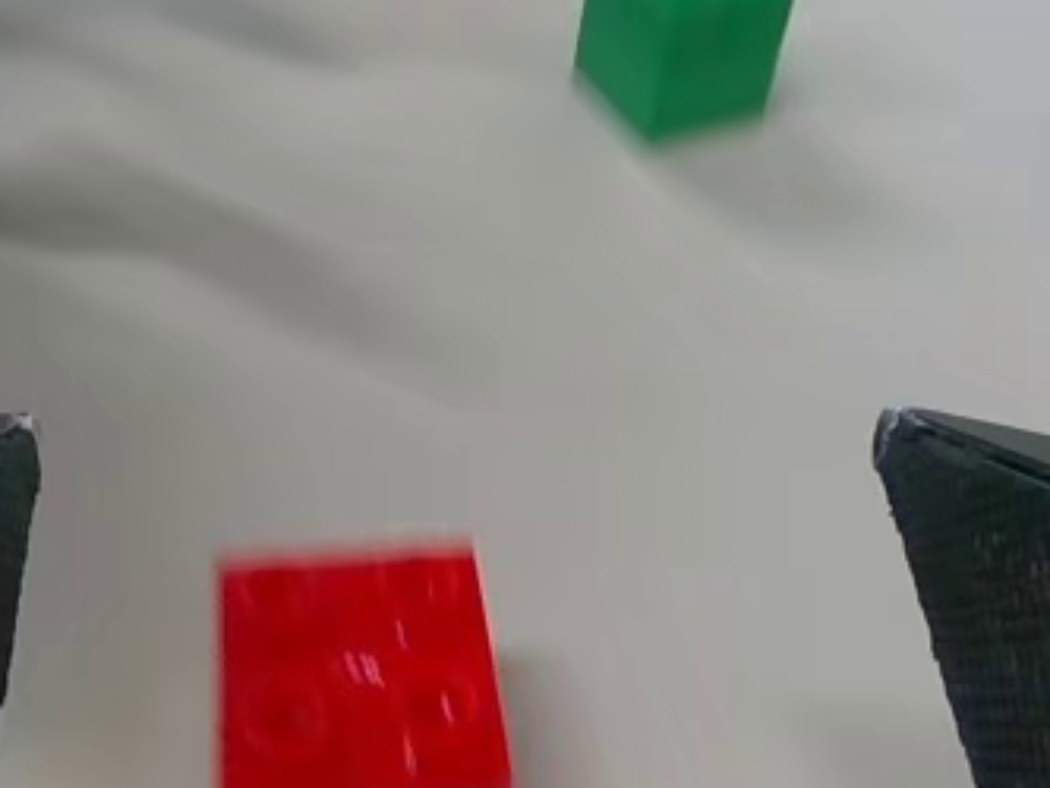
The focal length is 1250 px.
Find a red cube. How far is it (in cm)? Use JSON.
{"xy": [361, 732], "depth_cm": 13.2}
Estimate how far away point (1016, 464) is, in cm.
8.4
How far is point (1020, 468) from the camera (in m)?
0.083
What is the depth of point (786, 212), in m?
0.249
